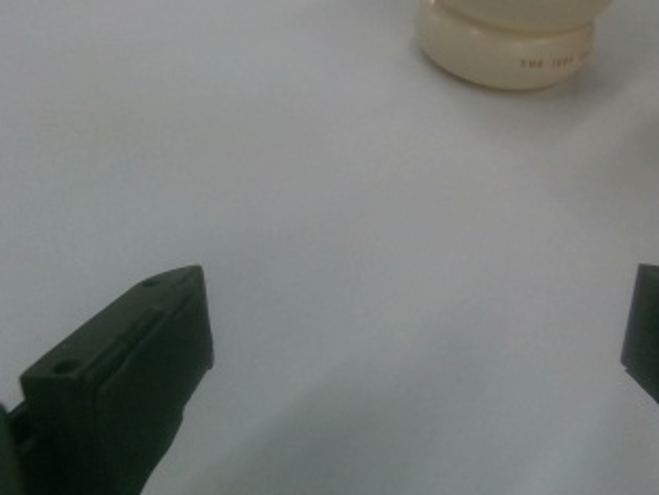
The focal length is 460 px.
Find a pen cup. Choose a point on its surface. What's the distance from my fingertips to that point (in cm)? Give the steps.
Where the fingertips would meet: at (411, 285), depth ≈ 11.4 cm
Pen cup: at (509, 49), depth ≈ 23.1 cm
Forward = object depth − fingertip depth = 23.1 − 11.4 = 11.7 cm
Right of the fingertips ≈ 5.9 cm
Down from the fingertips ≈ -11.1 cm
Straight-line distance = √(forward² + right² + down²) = √(11.7² + 5.9² + (-11.1)²) = 17.2 cm
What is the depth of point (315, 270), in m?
0.168
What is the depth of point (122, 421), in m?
0.062
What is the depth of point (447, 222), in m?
0.188
